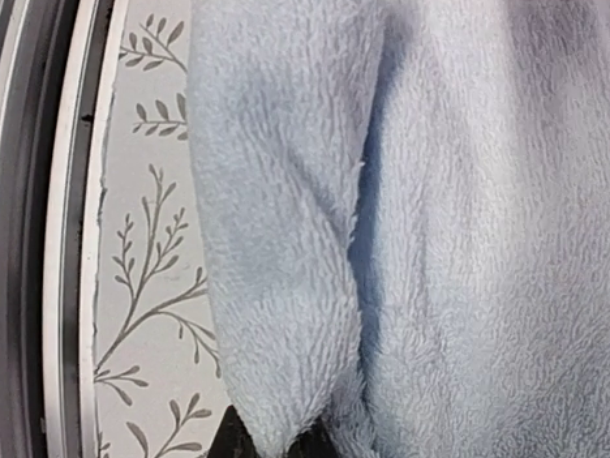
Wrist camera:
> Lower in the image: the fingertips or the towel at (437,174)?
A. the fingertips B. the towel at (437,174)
A.
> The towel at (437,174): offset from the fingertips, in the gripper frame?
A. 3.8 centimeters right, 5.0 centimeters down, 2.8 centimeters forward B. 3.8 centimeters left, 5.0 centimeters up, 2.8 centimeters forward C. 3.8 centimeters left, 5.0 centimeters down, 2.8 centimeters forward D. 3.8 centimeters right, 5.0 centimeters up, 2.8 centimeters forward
D.
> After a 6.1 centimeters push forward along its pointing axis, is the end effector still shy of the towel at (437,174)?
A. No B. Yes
A.
